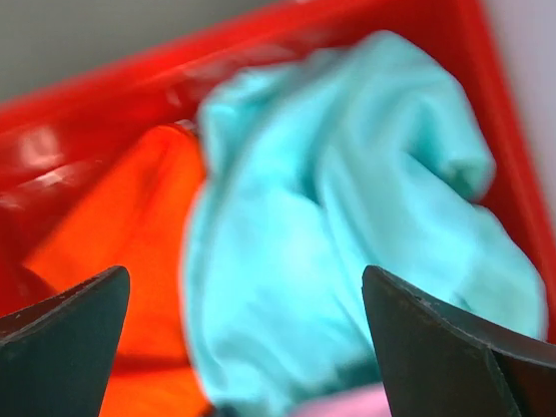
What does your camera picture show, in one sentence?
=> It shows crumpled turquoise and orange fabric in a shiny red container, seen between two dark gripper fingers.
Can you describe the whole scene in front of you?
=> I'm looking down into a glossy red container holding a crumpled light turquoise cloth, with a flat bright orange cloth beside it. Something pink shows at the bottom edge, and two dark gripper fingers reach in from the lower left and lower right. The surface outside the container is greyish at the top left and paler at the right.
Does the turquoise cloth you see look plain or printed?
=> Plain, with soft folds
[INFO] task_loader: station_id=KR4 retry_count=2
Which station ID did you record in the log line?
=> The station ID in the log line is KR4.
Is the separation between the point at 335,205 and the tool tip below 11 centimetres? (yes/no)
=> yes
